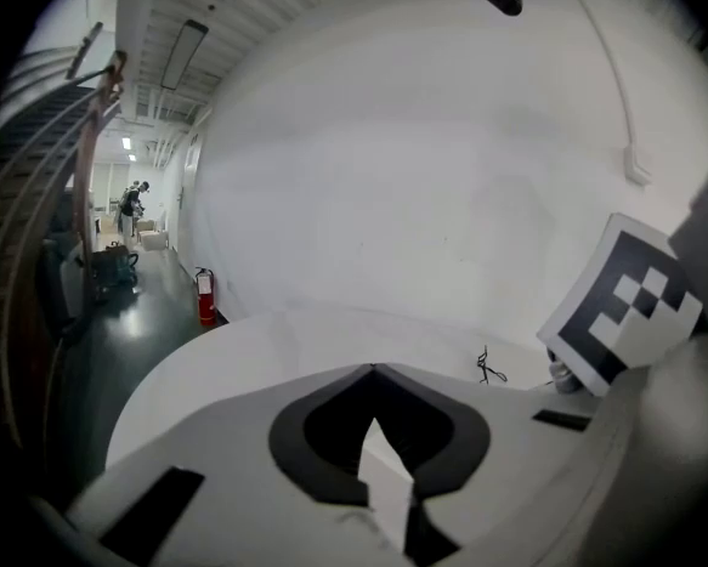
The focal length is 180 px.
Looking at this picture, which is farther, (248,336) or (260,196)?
(260,196)

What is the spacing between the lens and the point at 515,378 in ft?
0.845

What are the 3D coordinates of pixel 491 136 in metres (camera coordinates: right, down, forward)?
(0.350, -0.377, 0.315)

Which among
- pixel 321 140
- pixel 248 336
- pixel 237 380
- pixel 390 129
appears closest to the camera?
pixel 237 380

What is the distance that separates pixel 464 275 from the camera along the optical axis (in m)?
0.422

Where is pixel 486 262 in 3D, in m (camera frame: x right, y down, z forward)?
(0.329, -0.049, 0.391)

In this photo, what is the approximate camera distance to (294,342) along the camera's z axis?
0.283m

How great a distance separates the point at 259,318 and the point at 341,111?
730mm

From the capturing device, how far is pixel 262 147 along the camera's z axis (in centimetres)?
74.4

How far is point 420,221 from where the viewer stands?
45.7cm

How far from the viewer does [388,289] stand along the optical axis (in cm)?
53.1

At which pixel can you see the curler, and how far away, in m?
(490, 366), 0.294 m

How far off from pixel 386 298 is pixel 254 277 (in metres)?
0.693

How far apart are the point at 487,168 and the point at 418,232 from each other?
251 millimetres

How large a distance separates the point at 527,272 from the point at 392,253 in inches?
14.20

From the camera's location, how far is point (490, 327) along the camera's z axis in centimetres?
40.3

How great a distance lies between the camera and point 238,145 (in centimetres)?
86.4

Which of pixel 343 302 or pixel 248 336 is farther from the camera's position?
pixel 343 302
